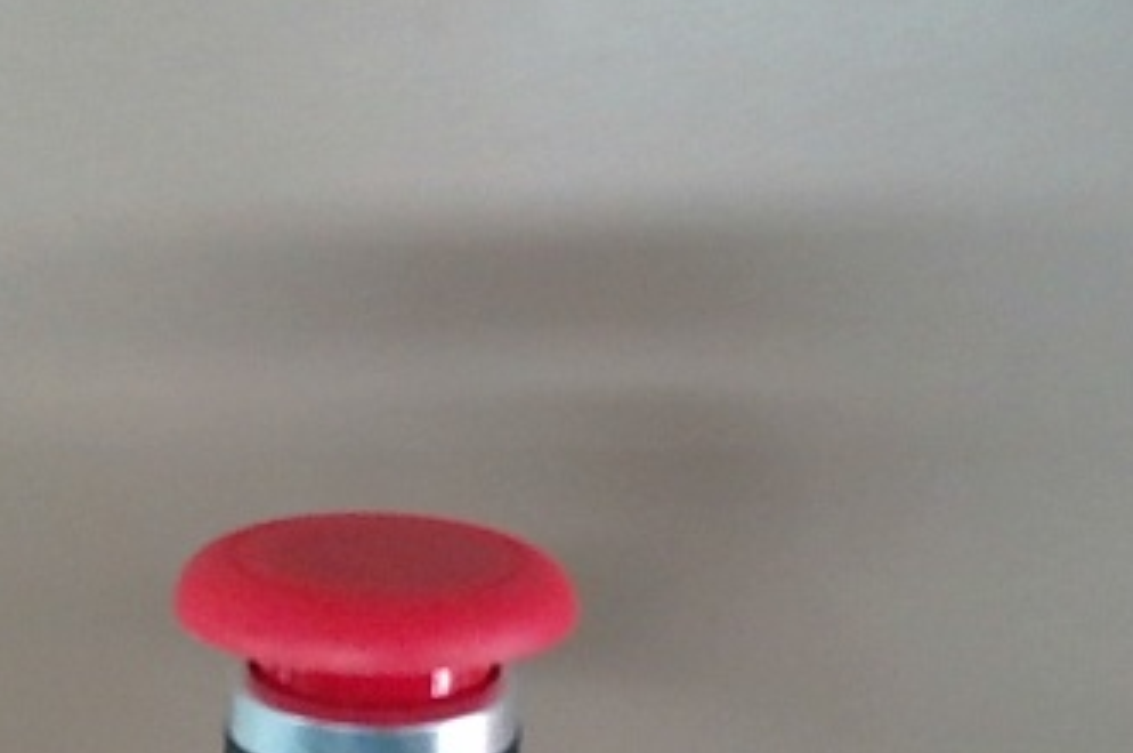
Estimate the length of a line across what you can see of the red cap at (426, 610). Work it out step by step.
Actual size ≈ 3.8 cm
Endpoints: (176, 610), (576, 610)
Size in the image = 576 − 176 = 400 px
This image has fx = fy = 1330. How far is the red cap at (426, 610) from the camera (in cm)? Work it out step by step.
Depth = focal length × actual size / size in the image = 1330 × 3.8 / 400 = 12.6 cm
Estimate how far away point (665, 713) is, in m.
0.39
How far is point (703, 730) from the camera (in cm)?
38.7
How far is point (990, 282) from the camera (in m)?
0.34
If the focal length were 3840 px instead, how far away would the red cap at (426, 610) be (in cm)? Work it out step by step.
Depth = focal length × actual size / size in the image = 3840 × 3.8 / 400 = 36.5 cm
